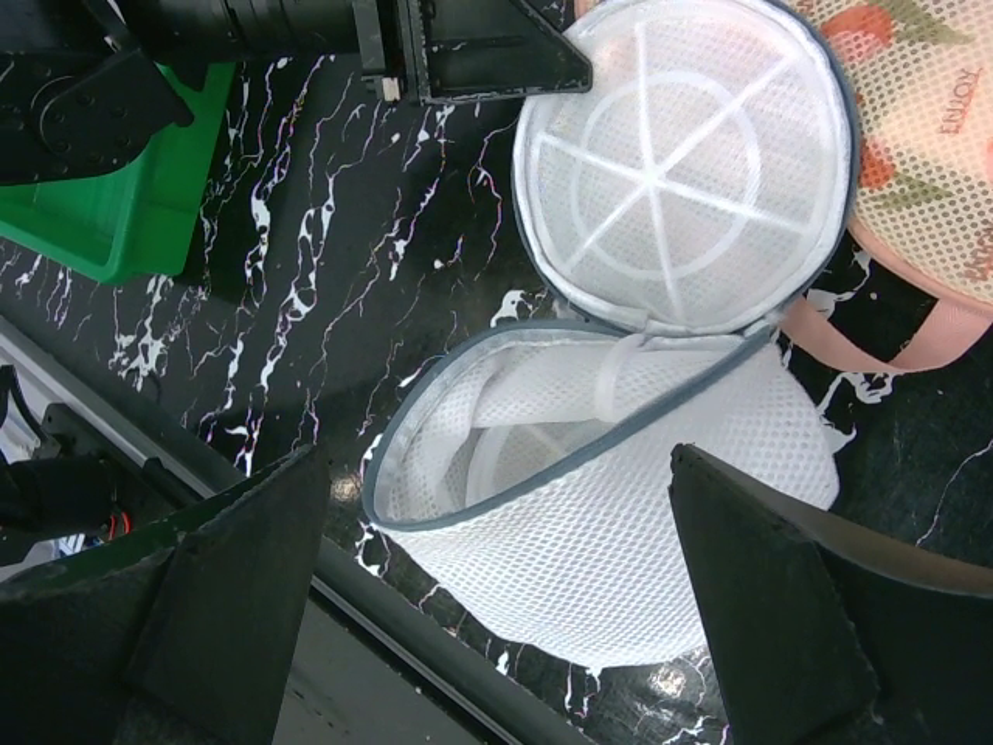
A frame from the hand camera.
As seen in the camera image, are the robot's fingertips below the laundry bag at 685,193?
Yes.
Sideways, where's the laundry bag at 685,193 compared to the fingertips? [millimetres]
Something like 83mm to the right.
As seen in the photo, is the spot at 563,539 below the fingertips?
Yes.
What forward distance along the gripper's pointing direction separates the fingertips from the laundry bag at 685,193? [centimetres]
Close to 15.4cm.
